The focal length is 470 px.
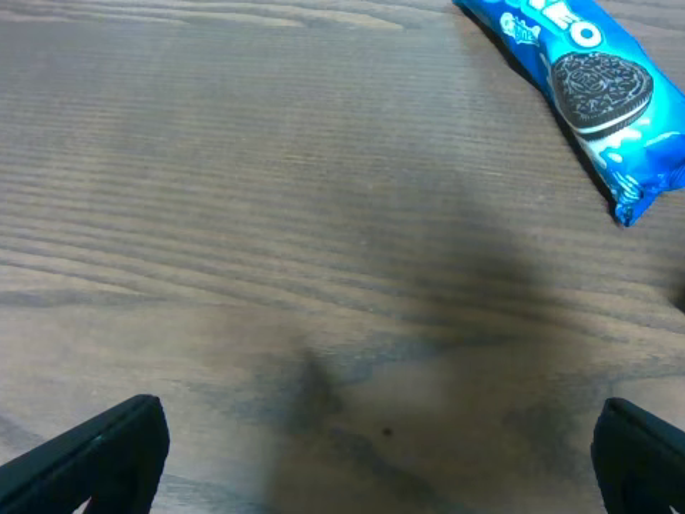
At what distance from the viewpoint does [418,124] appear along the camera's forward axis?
9.14 inches

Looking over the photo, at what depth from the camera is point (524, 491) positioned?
0.152m

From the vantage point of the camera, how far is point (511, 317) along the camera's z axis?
180mm

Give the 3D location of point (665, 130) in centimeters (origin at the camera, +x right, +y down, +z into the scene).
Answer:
(12.6, -4.9, 17.1)

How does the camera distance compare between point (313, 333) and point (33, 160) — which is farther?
point (33, 160)

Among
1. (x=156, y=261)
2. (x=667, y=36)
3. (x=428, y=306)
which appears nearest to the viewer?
(x=428, y=306)

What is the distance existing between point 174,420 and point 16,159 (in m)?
0.175

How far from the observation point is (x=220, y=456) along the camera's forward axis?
0.172 meters

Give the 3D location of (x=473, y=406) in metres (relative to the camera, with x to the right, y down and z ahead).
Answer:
(0.048, 0.055, 0.167)

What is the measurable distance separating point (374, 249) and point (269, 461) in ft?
0.307

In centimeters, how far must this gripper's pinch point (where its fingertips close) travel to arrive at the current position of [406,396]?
8.1

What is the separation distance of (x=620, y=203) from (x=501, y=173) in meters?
0.052

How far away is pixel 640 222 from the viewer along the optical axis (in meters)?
0.191

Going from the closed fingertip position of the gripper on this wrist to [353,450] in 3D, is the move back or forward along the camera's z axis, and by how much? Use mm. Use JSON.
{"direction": "forward", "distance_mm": 71}

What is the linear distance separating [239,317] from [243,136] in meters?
0.100

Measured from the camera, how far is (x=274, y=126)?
0.244 meters

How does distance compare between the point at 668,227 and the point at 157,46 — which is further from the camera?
the point at 157,46

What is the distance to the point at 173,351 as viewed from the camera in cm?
19.3

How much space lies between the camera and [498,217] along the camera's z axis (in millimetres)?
202

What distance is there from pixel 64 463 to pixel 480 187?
0.185 m

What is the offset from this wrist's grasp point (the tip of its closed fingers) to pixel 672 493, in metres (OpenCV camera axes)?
(0.044, 0.002, -0.029)

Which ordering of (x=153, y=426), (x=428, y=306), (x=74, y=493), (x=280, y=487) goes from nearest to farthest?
(x=74, y=493)
(x=153, y=426)
(x=280, y=487)
(x=428, y=306)

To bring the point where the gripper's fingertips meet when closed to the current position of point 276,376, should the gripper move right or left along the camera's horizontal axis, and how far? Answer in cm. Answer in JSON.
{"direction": "left", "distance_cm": 3.1}

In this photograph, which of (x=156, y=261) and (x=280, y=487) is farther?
(x=156, y=261)

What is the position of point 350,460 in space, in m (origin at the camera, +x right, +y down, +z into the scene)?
(0.003, 0.072, 0.165)

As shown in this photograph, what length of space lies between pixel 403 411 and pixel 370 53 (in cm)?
19.5

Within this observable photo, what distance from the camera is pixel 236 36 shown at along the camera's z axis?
0.282 meters
